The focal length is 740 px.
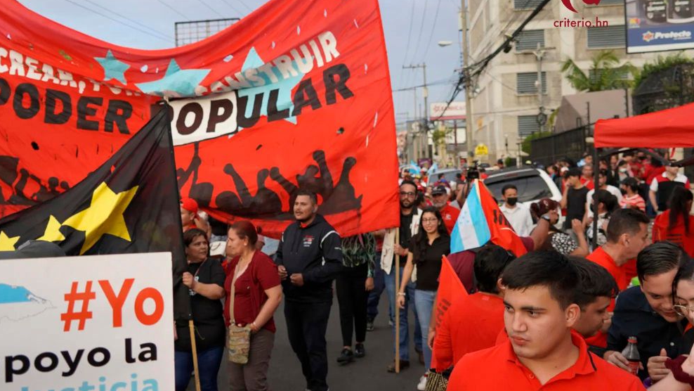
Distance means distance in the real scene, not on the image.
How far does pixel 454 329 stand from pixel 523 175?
10157mm

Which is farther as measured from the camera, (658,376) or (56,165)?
(56,165)

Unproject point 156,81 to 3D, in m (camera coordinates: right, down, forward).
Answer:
(-1.73, -1.04, 6.65)

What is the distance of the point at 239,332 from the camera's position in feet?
17.6

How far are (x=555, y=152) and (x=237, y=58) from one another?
21.1 metres

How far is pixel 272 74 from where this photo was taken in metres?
6.52

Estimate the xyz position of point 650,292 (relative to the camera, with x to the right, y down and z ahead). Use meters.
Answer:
(1.33, 0.43, 3.28)

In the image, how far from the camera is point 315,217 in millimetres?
6226

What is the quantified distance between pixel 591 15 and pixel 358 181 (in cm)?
2324

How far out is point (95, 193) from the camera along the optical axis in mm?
4383

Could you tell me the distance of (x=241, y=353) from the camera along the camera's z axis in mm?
5347

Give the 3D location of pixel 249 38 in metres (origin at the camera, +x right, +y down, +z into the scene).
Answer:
(-0.88, -1.41, 6.56)

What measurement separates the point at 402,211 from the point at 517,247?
8.86 ft

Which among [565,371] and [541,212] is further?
[541,212]

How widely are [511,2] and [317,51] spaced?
2521 cm

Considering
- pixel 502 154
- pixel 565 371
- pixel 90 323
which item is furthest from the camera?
pixel 502 154

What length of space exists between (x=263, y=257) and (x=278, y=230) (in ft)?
3.29

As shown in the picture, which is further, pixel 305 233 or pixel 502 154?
pixel 502 154

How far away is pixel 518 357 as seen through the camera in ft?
7.92

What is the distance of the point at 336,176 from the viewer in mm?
6362

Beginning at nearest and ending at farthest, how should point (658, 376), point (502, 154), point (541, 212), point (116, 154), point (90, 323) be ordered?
point (658, 376)
point (90, 323)
point (116, 154)
point (541, 212)
point (502, 154)

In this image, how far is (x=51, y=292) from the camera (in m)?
3.38

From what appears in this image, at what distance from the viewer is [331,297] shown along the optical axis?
6.32 m
